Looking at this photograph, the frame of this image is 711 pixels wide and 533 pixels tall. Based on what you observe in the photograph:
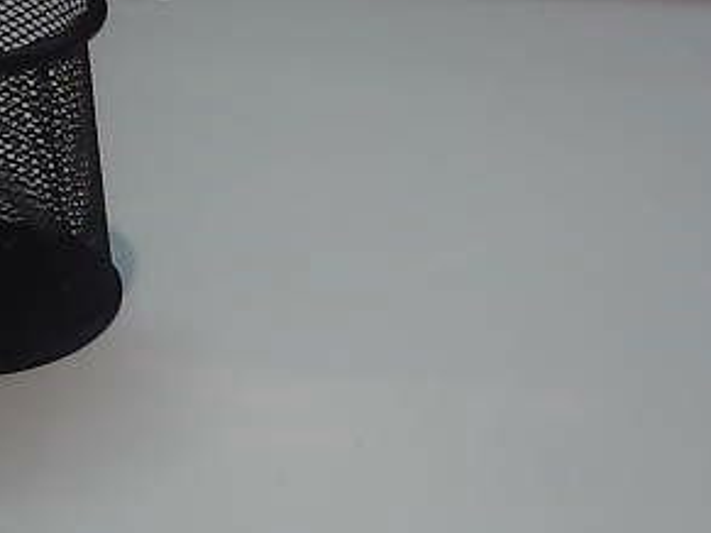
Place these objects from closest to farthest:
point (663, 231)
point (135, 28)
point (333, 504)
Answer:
point (333, 504)
point (663, 231)
point (135, 28)

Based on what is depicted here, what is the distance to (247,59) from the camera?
0.554m

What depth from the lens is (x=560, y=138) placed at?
49.7cm

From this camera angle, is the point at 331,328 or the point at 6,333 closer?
the point at 6,333

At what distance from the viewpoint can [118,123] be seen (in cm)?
48.7

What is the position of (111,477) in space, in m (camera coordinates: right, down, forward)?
(-0.067, 0.058, 0.296)

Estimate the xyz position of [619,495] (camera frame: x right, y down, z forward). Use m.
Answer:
(0.072, 0.062, 0.304)

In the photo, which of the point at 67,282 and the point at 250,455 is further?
the point at 67,282

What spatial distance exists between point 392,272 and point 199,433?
0.358 ft

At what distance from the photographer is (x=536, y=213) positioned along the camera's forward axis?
43.7 centimetres

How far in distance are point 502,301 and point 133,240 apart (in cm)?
13.5

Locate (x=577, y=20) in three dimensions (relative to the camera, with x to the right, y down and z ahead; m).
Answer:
(0.118, -0.130, 0.622)

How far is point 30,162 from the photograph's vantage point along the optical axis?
1.041ft

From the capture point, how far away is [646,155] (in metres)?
0.487

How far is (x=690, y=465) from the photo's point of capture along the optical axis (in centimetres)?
31.6

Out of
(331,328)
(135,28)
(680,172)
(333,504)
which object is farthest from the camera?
(135,28)

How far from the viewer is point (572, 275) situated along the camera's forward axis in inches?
15.73

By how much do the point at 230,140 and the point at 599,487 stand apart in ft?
0.786

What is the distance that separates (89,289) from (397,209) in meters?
0.133

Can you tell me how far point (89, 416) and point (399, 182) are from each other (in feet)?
0.600

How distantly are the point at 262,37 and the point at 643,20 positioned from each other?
0.207 metres

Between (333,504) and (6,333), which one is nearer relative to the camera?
(333,504)

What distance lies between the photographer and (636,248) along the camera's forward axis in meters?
0.419
